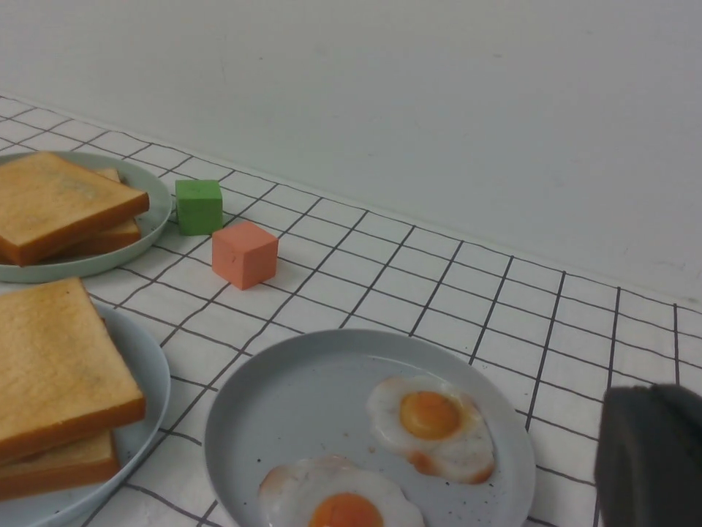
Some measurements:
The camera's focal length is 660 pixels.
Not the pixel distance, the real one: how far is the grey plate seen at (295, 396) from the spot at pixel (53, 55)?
19.9 in

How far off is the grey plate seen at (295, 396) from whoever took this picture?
16.5 in

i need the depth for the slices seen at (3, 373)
14.0 in

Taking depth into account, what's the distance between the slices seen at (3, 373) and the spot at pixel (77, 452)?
2.3 in

